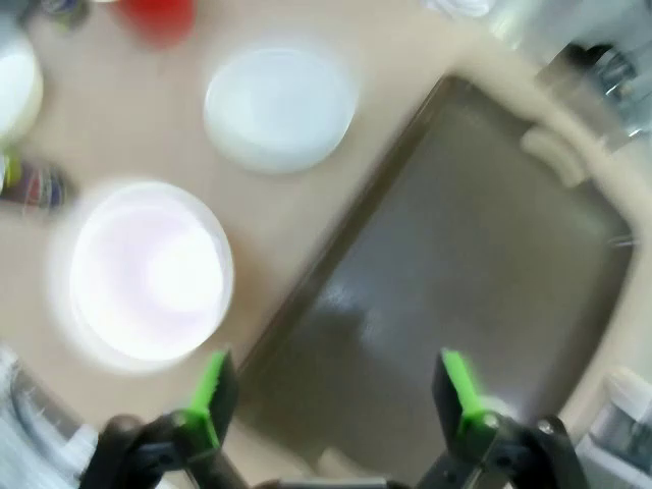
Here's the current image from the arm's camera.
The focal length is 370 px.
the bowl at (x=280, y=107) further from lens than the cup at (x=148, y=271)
Yes.
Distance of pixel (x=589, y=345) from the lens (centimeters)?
30.8 cm.
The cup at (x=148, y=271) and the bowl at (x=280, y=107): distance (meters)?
0.157 m.
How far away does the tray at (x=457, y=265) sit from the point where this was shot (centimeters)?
30.1 cm.
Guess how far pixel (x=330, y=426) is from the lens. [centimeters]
29.1 cm.
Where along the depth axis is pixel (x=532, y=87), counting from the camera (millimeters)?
316 mm.
